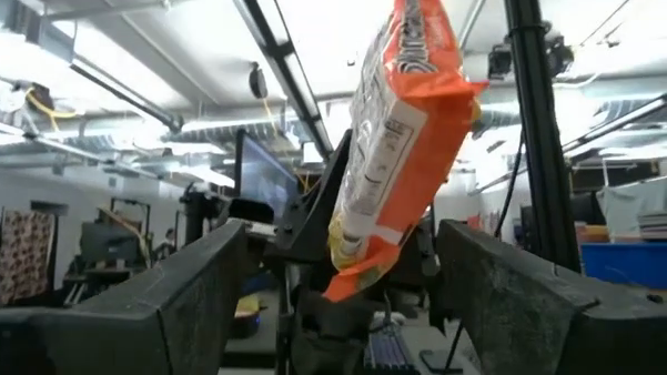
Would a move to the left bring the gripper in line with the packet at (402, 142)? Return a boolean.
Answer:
false
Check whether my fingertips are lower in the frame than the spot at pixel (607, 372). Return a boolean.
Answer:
False.
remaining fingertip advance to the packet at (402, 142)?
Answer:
Along the gripper's pointing direction, the packet at (402, 142) lies ahead of the fingertips by 1.7 centimeters.
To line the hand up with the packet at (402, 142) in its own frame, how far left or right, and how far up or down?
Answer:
In the gripper's frame, pointing the fingers straight at the packet at (402, 142) calls for a shift of 1.8 centimeters right and 2.7 centimeters up.
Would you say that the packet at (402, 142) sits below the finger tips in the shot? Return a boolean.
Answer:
False.
